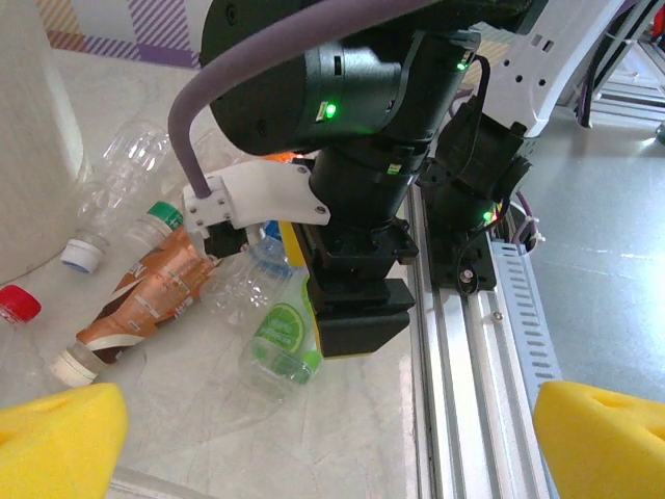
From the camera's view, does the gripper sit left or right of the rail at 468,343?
Left.
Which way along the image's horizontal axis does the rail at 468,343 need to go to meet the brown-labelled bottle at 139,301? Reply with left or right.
Left.
